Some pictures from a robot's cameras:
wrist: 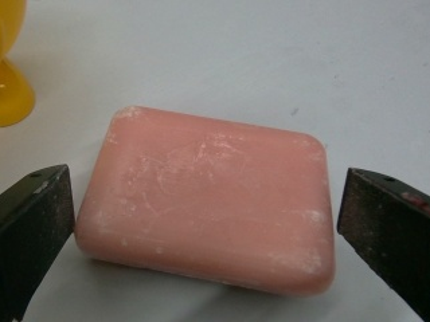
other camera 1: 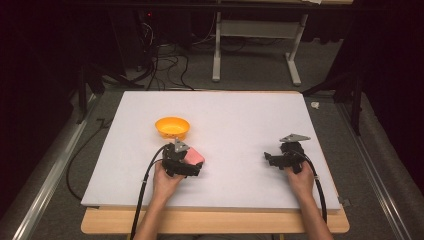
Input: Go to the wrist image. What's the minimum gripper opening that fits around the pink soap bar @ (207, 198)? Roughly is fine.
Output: 7 centimeters
